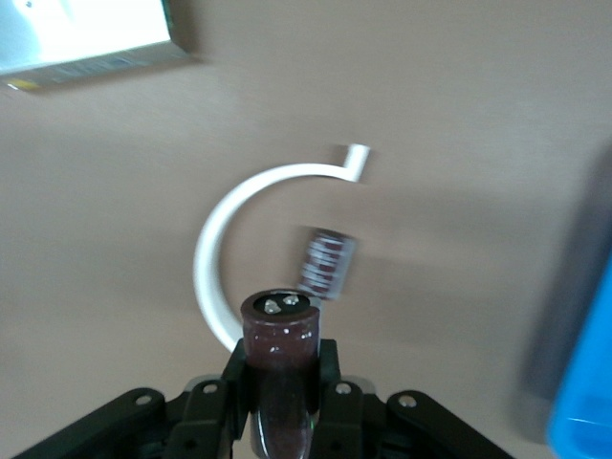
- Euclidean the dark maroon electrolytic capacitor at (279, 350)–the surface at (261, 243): 16.5 cm.
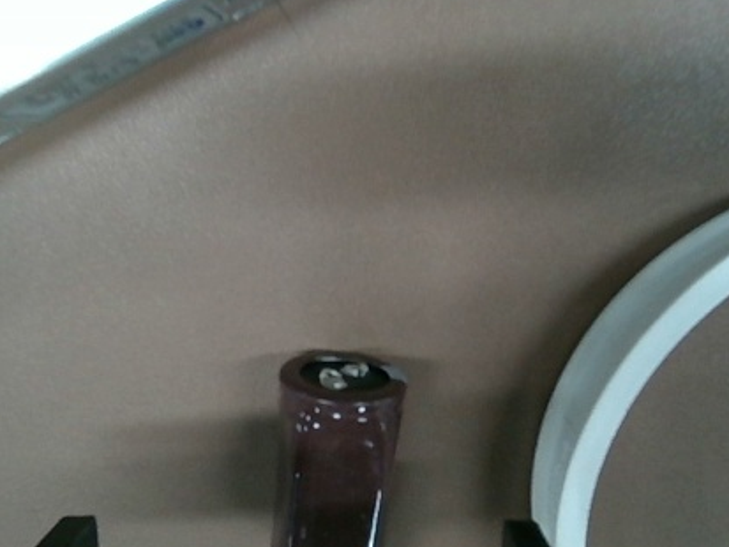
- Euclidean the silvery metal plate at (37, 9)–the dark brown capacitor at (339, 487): 11.3 cm.
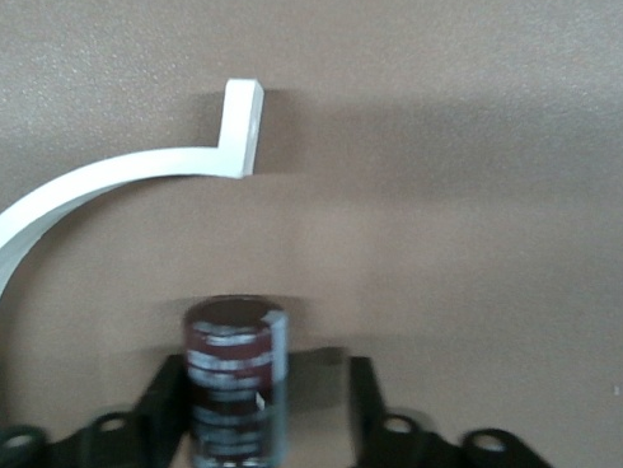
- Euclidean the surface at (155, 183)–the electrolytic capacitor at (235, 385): 6.4 cm.
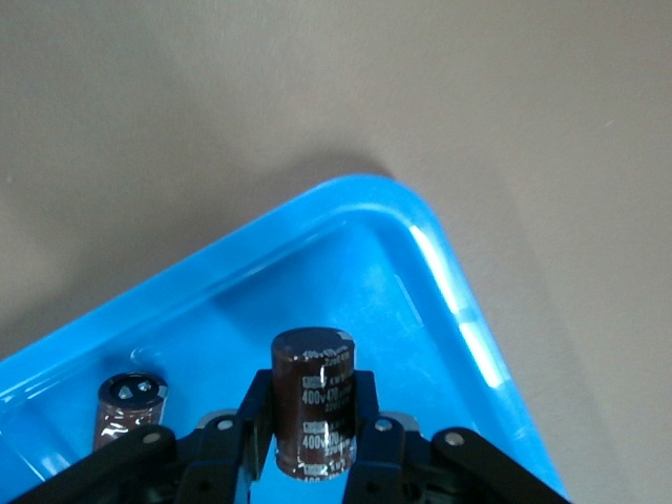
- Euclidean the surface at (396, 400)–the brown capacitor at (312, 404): 9.7 cm.
